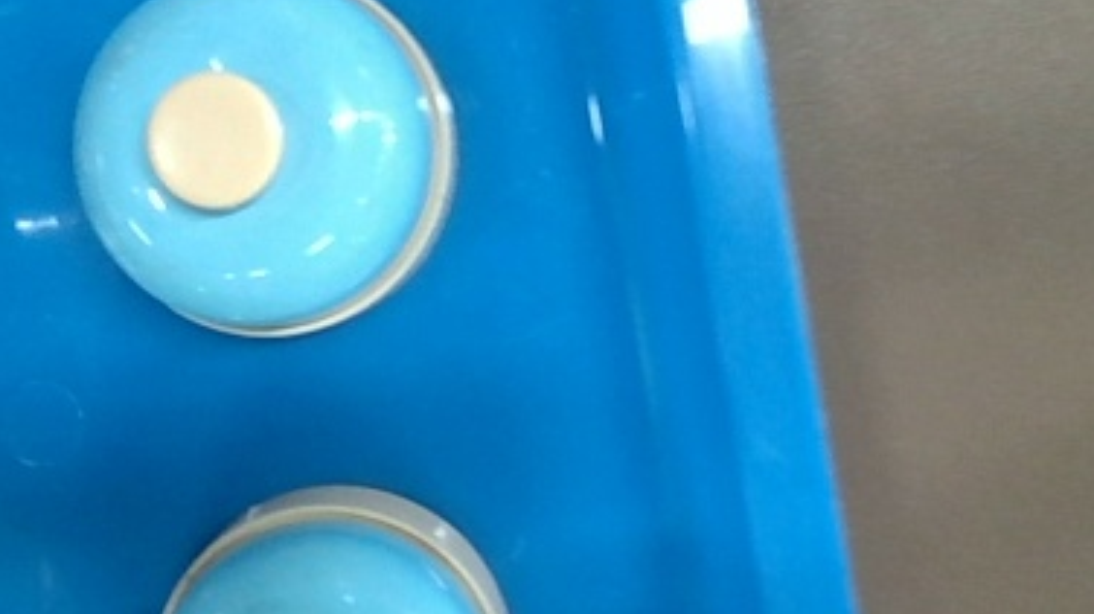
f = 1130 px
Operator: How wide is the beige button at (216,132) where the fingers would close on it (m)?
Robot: ~0.02m
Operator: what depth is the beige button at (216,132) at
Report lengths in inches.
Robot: ~7in
